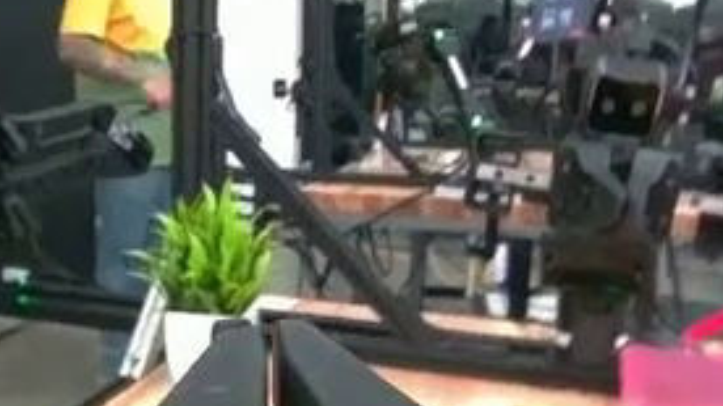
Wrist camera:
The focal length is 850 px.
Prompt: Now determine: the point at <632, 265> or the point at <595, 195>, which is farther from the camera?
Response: The point at <632, 265>.

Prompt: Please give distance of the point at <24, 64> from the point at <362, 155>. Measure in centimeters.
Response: 168.3 centimeters.

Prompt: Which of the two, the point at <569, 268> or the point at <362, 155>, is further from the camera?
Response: The point at <362, 155>.

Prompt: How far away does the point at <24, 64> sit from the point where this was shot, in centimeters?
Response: 313.7 centimeters.

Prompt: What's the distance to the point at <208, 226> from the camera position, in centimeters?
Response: 68.5 centimeters.

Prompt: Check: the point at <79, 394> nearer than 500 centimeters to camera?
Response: Yes.

